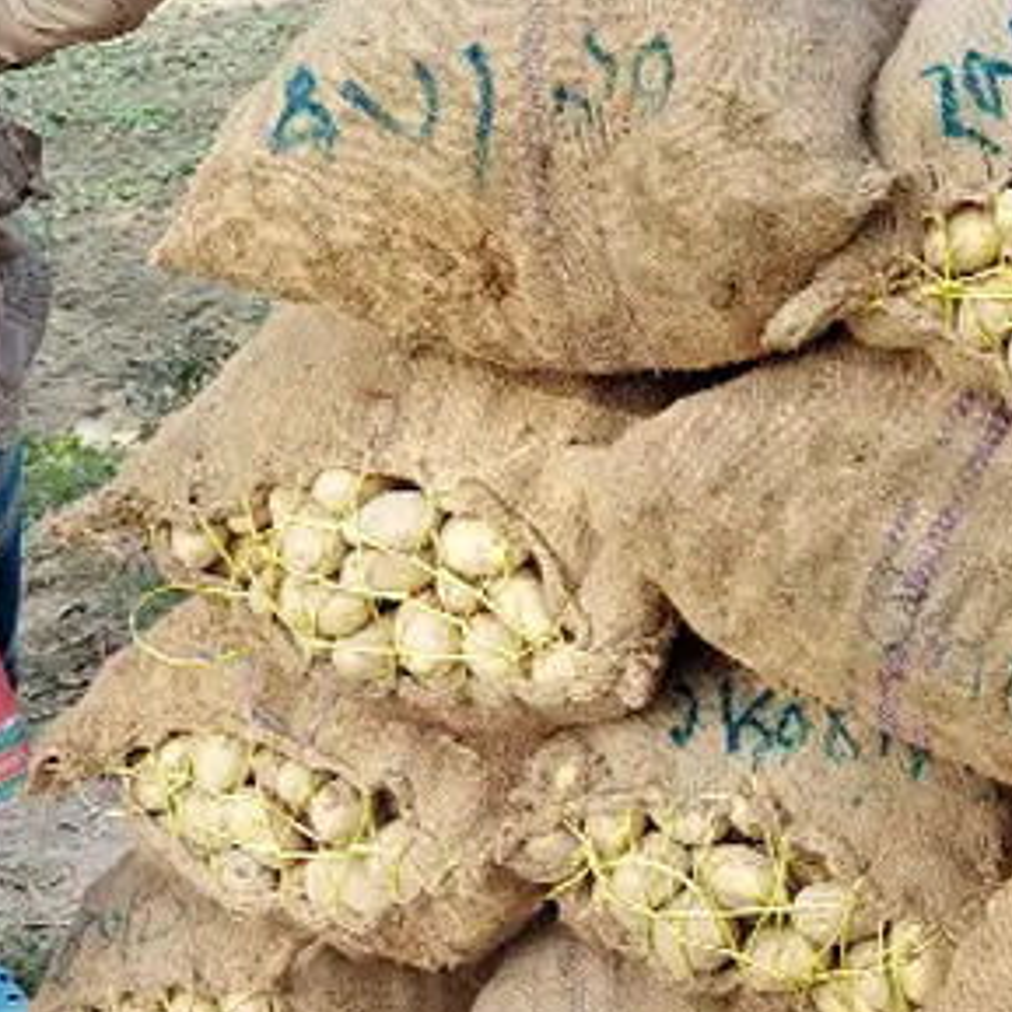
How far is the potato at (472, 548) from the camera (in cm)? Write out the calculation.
Edge pixels: (435, 548), (517, 548)
Real size ≈ 8.1 cm
Apparent size = 517 − 435 = 82 px
Focal length ≈ 2780 px
Depth = focal length × real size / apparent size = 2780 × 8.1 / 82 = 274.6 cm
